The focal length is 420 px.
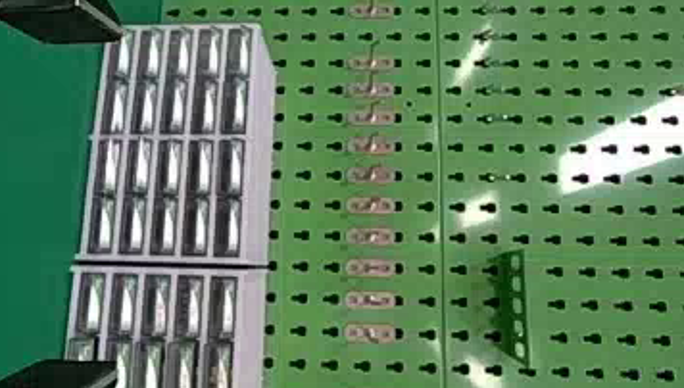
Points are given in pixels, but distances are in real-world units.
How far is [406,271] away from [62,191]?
1.608 feet

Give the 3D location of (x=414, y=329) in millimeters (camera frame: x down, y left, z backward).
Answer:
(208, -110, -636)

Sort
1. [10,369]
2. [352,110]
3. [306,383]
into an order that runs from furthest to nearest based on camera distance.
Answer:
[352,110] > [306,383] > [10,369]

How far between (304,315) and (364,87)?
15.34 inches

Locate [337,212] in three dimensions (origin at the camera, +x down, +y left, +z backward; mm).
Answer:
(30, 8, -671)

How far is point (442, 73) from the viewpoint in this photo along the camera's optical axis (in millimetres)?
712

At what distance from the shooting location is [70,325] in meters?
0.492

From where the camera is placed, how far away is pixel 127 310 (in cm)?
49.2

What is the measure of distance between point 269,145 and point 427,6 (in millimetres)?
370

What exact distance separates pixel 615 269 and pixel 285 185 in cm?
53.3

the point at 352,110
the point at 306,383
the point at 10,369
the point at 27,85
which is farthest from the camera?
the point at 352,110

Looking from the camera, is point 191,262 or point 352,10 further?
point 352,10

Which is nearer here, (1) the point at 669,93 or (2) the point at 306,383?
(2) the point at 306,383

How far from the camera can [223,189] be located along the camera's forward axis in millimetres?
529

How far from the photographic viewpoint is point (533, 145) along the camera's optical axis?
687 millimetres

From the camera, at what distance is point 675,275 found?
64.7 cm

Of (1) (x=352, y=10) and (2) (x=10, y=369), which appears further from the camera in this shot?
(1) (x=352, y=10)

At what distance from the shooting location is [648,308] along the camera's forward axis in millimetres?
638

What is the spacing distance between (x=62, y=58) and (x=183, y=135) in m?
0.168

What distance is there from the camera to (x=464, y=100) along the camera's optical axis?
2.306 ft

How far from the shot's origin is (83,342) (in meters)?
0.480

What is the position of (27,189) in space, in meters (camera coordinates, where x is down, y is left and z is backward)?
(-0.006, 0.355, -0.450)

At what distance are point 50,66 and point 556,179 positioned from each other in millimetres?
736
